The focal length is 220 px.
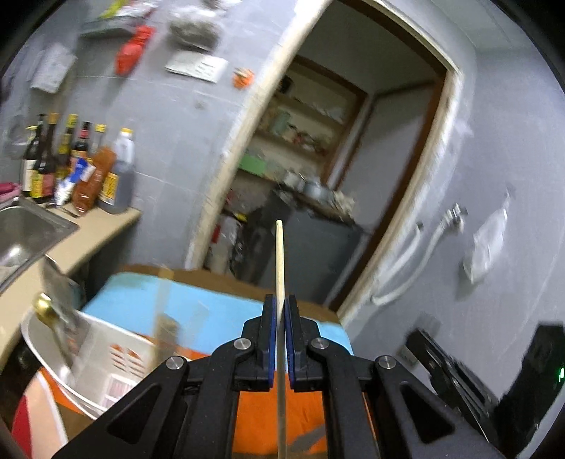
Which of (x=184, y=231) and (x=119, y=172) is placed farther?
(x=184, y=231)

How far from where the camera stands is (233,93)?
51.9 centimetres

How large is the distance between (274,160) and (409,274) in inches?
60.96

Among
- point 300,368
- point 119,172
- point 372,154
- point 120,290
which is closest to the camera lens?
point 300,368

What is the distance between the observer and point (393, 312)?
839 millimetres

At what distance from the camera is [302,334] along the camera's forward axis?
87 millimetres

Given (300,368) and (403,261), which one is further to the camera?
(403,261)

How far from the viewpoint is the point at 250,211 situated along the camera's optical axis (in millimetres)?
1883

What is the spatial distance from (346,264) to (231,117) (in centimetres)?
106.8

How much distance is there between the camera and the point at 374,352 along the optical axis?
846 millimetres

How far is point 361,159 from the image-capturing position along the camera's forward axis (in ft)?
5.100

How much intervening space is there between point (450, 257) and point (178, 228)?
99.5 cm

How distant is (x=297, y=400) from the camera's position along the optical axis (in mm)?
280

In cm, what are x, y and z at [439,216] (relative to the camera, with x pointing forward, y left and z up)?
(73.9, -68.1, 12.5)

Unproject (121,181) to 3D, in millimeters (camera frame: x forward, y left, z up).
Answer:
(484, 455, 185)

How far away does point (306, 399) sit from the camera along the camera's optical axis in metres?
0.288

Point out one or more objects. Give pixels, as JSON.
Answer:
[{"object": "pale wooden chopstick", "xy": [279, 254]}, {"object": "beige counter", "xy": [88, 233]}, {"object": "steel sink", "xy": [24, 229]}, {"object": "white basket", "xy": [106, 356]}]

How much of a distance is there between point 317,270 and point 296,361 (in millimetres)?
1225
